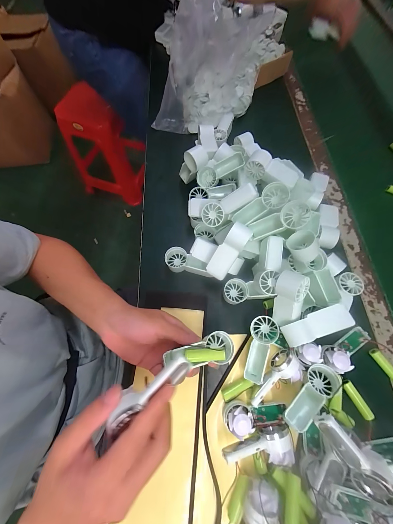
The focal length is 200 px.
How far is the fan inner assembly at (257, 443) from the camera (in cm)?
25.7
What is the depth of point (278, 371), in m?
0.278
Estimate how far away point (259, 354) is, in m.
0.306
